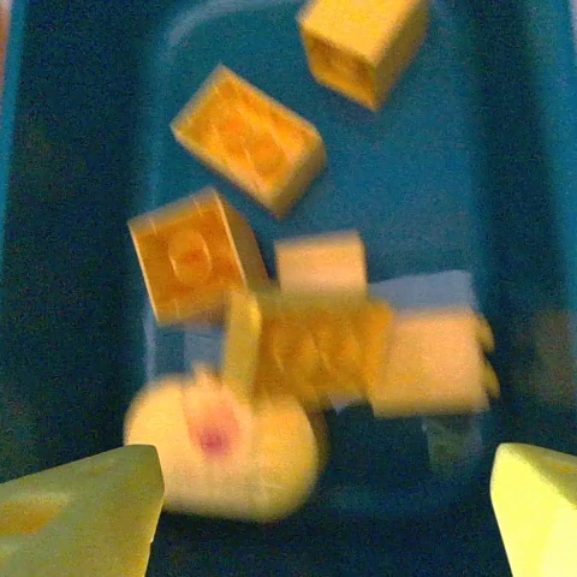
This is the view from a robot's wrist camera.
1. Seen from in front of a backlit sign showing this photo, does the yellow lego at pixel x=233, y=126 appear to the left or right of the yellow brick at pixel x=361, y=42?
Left.
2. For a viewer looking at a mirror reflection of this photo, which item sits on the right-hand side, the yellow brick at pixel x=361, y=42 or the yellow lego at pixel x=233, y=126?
The yellow lego.
